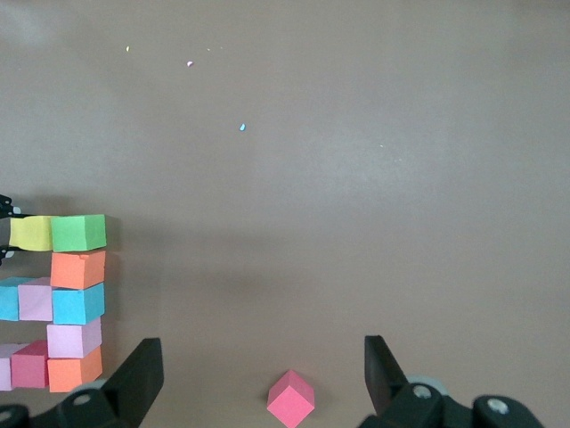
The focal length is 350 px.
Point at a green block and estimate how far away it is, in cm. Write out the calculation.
Location: (74, 232)
Endpoints: (77, 216), (80, 251)
Span in the image = sqrt((80 - 77)^2 + (251 - 216)^2) = 35 px
Real span: about 5.9 cm
Depth = focal length * real span / span in the image = 350 * 5.9 / 35 = 59.0 cm
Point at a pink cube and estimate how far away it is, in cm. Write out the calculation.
Location: (34, 293)
Endpoints: (34, 280), (36, 320)
Span in the image = sqrt((36 - 34)^2 + (320 - 280)^2) = 40 px
Real span: about 7.0 cm
Depth = focal length * real span / span in the image = 350 * 7.0 / 40 = 61.2 cm
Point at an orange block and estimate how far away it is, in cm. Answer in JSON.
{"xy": [68, 374], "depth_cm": 60.0}
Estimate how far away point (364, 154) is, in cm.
61.0
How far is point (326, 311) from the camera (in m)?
0.64
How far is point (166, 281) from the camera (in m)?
0.65
